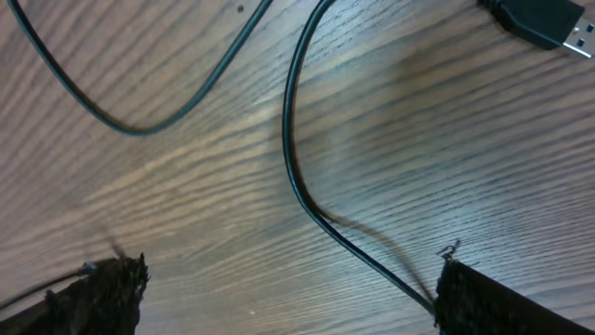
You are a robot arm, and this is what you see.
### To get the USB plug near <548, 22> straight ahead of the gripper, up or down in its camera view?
up

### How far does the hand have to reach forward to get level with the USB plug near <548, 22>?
about 0.060 m

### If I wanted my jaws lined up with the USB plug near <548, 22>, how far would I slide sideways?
right: 0.100 m

